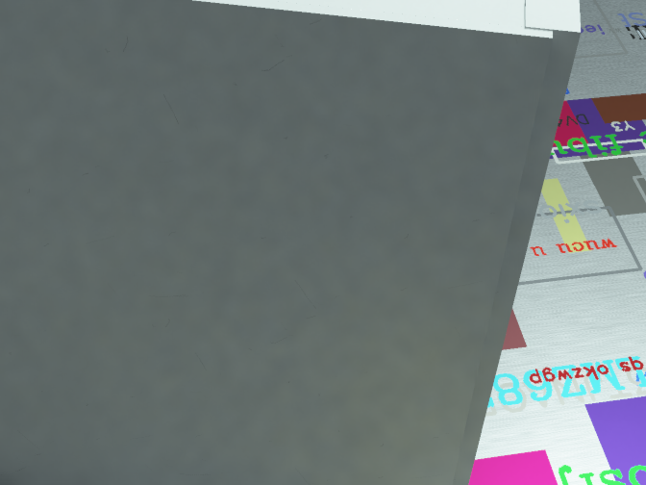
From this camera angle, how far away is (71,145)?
0.338m

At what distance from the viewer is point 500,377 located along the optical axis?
594mm

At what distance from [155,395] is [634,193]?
1.335 ft

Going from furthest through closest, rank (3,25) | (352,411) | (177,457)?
1. (177,457)
2. (352,411)
3. (3,25)

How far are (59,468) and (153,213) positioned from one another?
205 mm

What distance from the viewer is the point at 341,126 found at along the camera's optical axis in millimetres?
314

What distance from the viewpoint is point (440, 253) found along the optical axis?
34.9 centimetres

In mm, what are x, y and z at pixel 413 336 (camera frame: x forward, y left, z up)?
(385, -35, -36)

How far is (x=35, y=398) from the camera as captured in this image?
0.459 meters

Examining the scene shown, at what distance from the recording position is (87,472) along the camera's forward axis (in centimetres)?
50.2

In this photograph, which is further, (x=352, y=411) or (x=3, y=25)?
(x=352, y=411)

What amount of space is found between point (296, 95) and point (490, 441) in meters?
0.318

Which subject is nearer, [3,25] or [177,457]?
[3,25]

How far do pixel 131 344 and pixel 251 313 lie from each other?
6.0 centimetres

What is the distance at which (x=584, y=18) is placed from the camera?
2.788 feet

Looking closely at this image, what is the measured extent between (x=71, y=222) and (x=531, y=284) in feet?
1.181

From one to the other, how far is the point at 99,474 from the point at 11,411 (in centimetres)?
6.0

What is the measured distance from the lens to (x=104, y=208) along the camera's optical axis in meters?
0.358

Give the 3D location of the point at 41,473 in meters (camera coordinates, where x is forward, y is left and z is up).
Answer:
(0.510, 0.143, -0.117)

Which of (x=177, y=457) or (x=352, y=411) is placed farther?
(x=177, y=457)

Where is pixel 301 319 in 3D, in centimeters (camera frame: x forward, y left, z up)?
(38.8, 0.8, -3.0)

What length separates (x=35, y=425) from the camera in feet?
1.562

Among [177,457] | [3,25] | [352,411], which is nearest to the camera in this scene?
[3,25]
